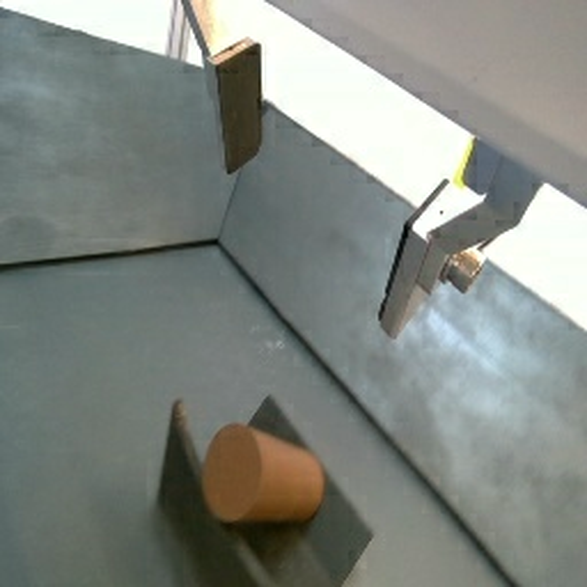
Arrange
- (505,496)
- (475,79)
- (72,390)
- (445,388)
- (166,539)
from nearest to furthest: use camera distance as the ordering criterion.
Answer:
(475,79) < (166,539) < (72,390) < (505,496) < (445,388)

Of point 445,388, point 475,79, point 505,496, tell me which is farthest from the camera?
point 445,388

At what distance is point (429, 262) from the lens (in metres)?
0.106

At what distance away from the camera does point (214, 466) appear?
0.685ft

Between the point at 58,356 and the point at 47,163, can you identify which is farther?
the point at 47,163

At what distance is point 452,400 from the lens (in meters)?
0.379

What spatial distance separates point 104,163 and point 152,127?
8.1 centimetres

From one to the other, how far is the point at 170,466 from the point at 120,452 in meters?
0.062

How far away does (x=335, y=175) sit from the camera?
53.0 centimetres

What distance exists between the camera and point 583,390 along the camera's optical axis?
0.351 meters

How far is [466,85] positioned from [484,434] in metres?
0.365

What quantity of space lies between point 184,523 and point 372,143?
52.1cm

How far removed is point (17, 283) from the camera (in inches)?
14.20

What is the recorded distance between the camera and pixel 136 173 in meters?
0.464

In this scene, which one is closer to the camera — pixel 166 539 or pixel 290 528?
pixel 166 539

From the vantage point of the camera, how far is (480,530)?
333mm

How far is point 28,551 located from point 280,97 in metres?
0.654

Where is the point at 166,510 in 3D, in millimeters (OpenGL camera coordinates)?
(-87, -117, -259)

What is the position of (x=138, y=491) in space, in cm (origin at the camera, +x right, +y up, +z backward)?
(-10.9, -10.9, -26.3)

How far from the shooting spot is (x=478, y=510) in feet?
1.111

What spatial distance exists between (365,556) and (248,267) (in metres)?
0.316

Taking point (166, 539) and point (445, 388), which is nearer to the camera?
point (166, 539)

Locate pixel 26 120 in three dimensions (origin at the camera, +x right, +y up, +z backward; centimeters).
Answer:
(-28.1, 14.2, -38.3)
